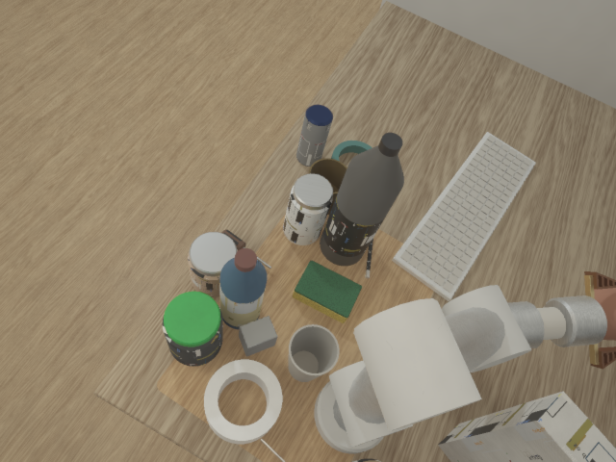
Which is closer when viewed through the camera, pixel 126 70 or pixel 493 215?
pixel 493 215

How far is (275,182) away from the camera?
964 mm

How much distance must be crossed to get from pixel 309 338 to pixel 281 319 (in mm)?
85

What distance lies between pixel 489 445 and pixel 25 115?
1889 millimetres

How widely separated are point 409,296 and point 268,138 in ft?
3.952

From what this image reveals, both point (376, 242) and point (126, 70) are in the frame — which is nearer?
point (376, 242)

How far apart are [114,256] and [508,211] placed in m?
1.215

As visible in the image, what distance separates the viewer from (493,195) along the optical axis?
1014mm

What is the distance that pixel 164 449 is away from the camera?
1329 millimetres

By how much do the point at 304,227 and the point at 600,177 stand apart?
75.3 centimetres

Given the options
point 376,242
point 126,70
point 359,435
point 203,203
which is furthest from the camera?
point 126,70

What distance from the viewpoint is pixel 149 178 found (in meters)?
1.746

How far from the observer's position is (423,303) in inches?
17.30

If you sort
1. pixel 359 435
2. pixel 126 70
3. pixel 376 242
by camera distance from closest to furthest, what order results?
pixel 359 435 → pixel 376 242 → pixel 126 70

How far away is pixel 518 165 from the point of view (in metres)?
1.070

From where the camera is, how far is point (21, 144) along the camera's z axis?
1730mm

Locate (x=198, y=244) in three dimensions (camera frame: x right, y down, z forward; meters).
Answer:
(-0.174, 0.022, 0.759)

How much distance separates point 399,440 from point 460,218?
1.474 ft

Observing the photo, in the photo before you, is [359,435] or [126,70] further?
[126,70]

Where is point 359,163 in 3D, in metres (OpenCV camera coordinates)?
(0.075, -0.099, 0.692)

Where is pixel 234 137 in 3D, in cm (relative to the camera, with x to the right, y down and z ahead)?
(-29.4, -37.4, 190.1)

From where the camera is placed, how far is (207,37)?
84.75 inches

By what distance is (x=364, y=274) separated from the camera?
35.17 inches
